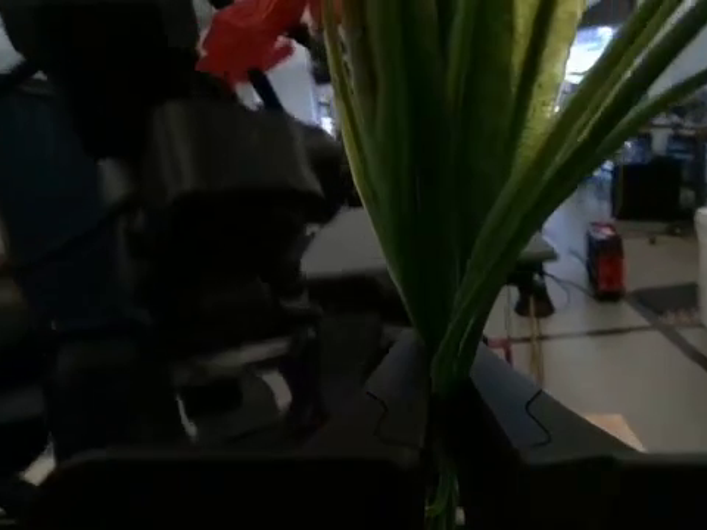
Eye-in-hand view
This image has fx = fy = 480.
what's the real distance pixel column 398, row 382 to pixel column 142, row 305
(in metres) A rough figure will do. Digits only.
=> 0.12
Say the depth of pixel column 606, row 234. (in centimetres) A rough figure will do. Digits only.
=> 302
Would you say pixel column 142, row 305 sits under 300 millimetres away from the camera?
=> Yes
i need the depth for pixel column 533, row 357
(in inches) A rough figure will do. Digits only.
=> 92
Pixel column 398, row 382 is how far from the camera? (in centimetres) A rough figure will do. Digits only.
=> 8
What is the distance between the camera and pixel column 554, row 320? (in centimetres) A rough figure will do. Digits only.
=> 270
